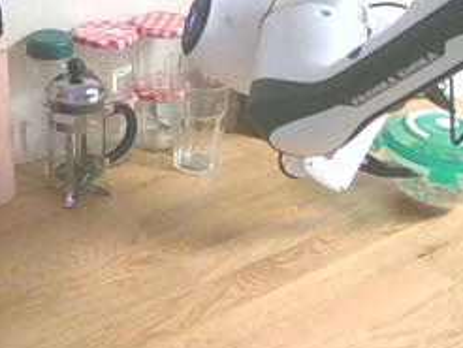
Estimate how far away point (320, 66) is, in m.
0.60
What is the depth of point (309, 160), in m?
0.80
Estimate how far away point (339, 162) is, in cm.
81.7
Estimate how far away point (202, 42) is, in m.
0.69
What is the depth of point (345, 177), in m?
0.83
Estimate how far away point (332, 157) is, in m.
0.81
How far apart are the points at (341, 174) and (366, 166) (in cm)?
3.7
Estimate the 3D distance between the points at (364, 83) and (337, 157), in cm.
26.5
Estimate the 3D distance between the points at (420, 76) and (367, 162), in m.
0.30
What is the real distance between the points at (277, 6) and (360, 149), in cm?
23.9
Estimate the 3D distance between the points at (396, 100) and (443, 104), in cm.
30.2
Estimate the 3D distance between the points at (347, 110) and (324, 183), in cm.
24.4
